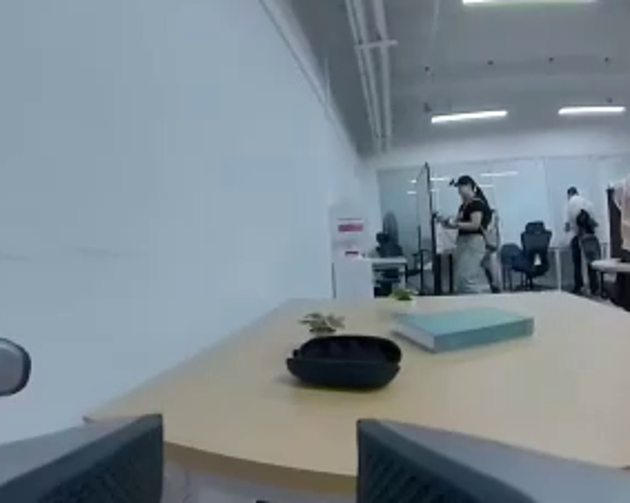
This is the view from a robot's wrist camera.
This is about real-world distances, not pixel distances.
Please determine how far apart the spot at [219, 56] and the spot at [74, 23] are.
602 millimetres.
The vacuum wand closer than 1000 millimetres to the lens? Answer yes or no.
Not in view.
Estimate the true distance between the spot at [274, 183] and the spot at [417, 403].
1159 millimetres.
